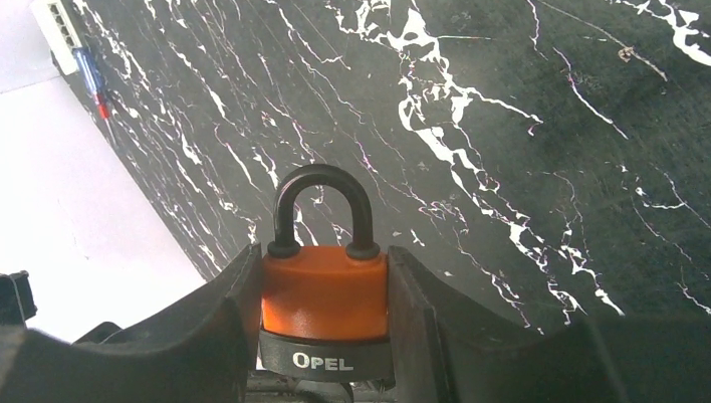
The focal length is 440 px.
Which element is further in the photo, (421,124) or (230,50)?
(230,50)

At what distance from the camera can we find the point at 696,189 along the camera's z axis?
7.80 inches

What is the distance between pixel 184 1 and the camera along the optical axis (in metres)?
0.388

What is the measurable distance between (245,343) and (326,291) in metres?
0.037

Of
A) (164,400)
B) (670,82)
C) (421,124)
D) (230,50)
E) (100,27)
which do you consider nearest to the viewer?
(164,400)

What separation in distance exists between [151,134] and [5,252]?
32.5cm

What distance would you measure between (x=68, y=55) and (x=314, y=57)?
500mm

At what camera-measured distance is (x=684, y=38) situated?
0.579ft

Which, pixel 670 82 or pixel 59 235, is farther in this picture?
pixel 59 235

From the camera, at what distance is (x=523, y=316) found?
299 millimetres

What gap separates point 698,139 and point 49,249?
820 mm

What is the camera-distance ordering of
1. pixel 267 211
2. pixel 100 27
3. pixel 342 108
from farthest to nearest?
1. pixel 100 27
2. pixel 267 211
3. pixel 342 108

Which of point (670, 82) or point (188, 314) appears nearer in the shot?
point (188, 314)

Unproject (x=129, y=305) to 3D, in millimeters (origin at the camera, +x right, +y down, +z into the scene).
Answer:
(-382, 174, 714)

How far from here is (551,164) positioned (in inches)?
9.30

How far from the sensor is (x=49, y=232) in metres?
0.693

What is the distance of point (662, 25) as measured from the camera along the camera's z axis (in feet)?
0.587

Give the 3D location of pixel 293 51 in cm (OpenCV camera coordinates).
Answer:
(-4.7, -11.3, 32.6)

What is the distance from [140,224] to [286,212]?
2.404ft

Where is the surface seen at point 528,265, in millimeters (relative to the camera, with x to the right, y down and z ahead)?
(108, 40, 277)

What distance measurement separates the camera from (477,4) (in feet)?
0.727

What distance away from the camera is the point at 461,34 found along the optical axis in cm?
23.5
